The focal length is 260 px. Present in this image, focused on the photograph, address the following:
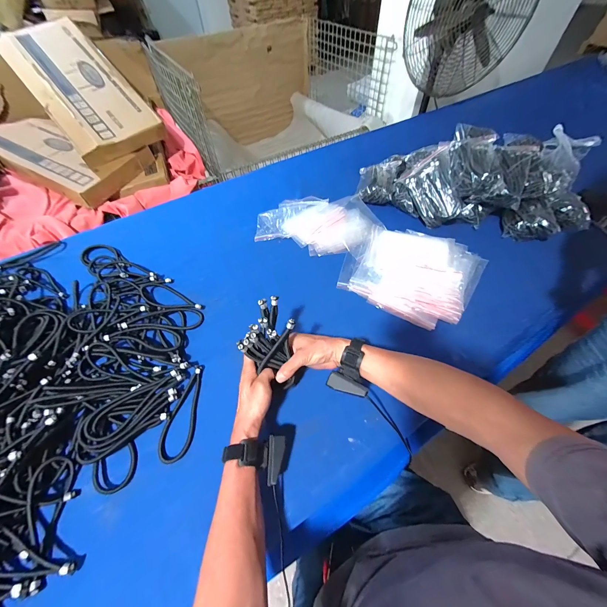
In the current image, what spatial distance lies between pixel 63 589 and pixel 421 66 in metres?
2.004

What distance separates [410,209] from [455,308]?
1.254ft

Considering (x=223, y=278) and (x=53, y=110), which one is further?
(x=53, y=110)

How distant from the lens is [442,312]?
0.599 meters

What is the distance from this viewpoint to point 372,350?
0.430 m

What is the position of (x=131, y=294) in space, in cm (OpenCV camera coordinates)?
(-44.3, -2.2, 66.7)

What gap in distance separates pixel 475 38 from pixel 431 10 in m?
0.238

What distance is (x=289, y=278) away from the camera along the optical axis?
723 mm

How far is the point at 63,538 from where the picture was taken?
41.5 cm

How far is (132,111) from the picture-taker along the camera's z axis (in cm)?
135.4

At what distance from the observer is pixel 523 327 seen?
634mm

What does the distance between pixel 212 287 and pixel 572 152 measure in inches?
49.03

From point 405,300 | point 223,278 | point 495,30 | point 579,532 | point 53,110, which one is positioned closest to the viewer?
point 579,532

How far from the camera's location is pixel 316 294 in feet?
2.234

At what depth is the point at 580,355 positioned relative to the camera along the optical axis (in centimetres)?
60.4

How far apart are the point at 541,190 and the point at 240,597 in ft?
3.612

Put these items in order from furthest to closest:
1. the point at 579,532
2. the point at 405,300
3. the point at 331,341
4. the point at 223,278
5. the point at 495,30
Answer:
the point at 495,30 → the point at 223,278 → the point at 405,300 → the point at 331,341 → the point at 579,532

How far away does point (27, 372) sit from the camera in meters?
0.505

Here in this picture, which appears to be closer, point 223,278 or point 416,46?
point 223,278

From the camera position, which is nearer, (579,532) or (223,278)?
(579,532)

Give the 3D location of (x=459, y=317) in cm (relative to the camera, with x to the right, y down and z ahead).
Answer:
(36.2, 3.3, 59.8)

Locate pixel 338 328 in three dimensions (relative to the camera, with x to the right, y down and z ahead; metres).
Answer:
(0.083, 0.061, 0.623)

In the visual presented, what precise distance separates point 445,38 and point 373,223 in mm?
1061
